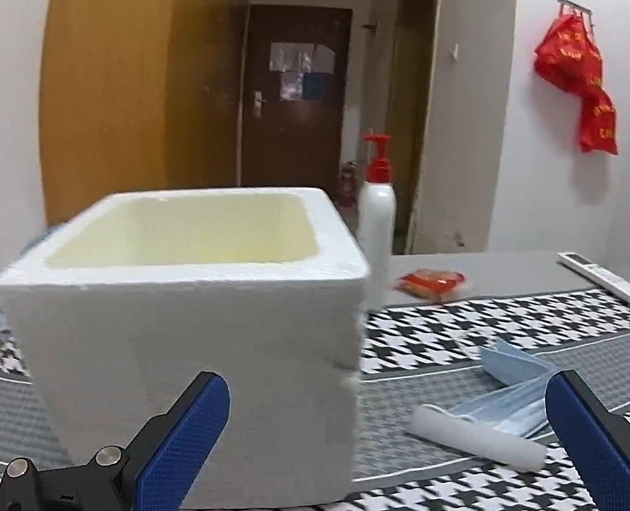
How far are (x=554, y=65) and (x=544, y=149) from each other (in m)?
0.363

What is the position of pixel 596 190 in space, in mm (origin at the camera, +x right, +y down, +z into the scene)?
(1274, -314, 1398)

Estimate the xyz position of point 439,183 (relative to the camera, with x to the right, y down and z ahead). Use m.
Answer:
(0.649, -0.385, 1.929)

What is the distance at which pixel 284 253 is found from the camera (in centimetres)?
30.1

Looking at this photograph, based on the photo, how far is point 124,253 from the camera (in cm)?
27.2

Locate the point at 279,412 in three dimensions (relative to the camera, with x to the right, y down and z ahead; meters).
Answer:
(-0.019, 0.074, 0.171)

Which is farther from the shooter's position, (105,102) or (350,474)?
(105,102)

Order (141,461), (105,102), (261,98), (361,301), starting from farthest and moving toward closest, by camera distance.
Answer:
(261,98), (105,102), (361,301), (141,461)

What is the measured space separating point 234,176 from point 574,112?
2.906 metres

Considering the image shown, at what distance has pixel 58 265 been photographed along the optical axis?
0.574 feet

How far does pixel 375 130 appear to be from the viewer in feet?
10.222

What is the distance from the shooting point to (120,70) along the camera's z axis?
1178 millimetres

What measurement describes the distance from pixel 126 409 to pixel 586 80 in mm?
1647

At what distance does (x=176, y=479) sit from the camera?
0.256 ft

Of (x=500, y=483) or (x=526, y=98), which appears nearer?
(x=500, y=483)

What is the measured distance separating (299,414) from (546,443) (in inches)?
8.23

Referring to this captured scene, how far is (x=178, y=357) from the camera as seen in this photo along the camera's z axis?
0.153m

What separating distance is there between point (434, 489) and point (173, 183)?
1501 millimetres

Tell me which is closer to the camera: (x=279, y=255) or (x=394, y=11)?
(x=279, y=255)

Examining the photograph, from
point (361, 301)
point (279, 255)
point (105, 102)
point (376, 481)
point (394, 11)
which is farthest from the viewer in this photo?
point (394, 11)

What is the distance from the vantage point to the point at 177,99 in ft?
4.646

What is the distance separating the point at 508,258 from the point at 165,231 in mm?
552

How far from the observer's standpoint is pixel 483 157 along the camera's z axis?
4.779ft
